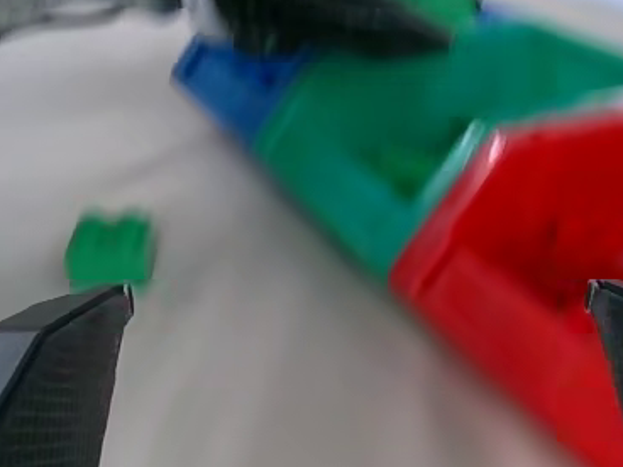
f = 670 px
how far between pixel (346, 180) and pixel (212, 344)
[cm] 8.7 centimeters
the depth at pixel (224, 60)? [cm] 39.7 centimeters
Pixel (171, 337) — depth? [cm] 25.5 centimeters
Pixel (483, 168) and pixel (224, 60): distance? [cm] 21.4 centimeters
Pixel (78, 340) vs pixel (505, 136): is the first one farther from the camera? no
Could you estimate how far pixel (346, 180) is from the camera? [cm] 28.1 centimeters
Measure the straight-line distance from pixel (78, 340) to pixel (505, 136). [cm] 18.6 centimeters
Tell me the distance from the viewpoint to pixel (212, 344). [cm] 25.2 centimeters
